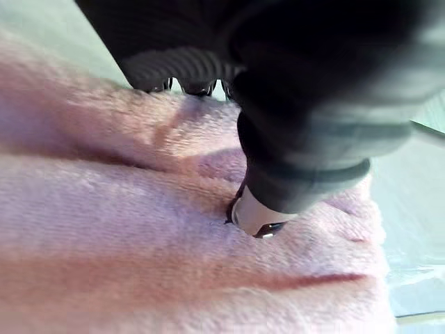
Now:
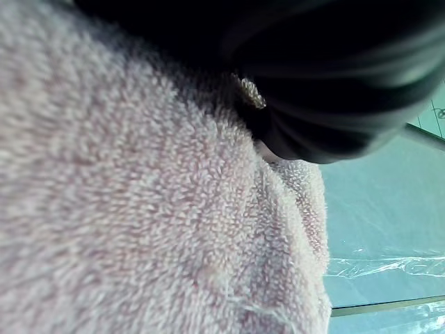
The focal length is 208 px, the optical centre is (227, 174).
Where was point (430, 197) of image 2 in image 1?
out of view
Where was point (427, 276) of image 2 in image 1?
out of view
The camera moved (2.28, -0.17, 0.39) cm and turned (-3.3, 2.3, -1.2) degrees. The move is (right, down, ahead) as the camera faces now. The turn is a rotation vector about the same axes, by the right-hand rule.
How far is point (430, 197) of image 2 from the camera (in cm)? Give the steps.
In image 1: out of view, so can't triangulate
Depth by eye ≈ 27.9 cm
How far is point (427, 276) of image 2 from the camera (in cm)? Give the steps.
In image 1: out of view, so can't triangulate
Depth by eye ≈ 23.9 cm
